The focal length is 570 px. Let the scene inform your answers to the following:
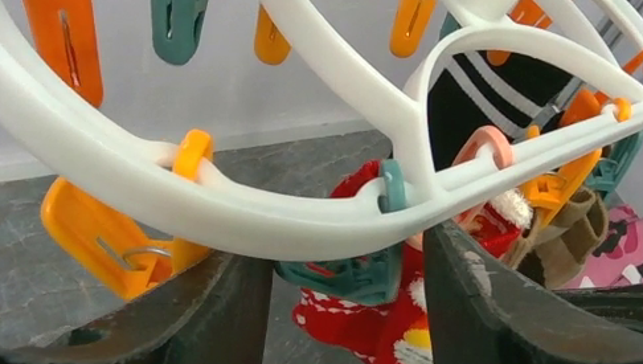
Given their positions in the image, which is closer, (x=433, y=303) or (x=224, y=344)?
(x=224, y=344)

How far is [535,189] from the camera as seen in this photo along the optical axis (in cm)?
23.8

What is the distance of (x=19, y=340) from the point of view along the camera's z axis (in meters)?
0.533

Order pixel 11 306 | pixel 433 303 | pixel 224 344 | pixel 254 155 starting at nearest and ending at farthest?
pixel 224 344, pixel 433 303, pixel 11 306, pixel 254 155

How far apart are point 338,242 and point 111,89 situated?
549mm

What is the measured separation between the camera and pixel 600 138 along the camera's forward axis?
19.9cm

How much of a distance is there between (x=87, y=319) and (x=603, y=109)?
0.498m

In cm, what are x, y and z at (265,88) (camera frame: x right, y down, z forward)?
(-6.5, -11.1, 67.6)

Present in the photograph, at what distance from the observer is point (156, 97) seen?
633 mm

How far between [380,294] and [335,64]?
62mm

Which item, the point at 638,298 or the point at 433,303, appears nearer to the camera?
the point at 433,303

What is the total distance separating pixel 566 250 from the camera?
0.267m

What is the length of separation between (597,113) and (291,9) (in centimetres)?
14.3

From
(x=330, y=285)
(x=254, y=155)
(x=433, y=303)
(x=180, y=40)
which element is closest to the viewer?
(x=433, y=303)

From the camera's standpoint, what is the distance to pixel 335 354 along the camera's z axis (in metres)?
0.581

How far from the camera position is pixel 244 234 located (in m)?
0.104

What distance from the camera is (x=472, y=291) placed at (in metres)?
0.092

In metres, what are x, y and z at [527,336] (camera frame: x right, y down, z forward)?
(0.026, 0.019, 0.070)

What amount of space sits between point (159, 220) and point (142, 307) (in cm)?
1.6

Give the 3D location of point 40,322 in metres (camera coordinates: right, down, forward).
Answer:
(-0.257, 0.128, 0.545)

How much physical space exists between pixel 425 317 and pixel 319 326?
0.078m

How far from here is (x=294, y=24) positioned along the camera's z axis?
0.139 meters

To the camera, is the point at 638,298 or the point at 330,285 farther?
the point at 638,298
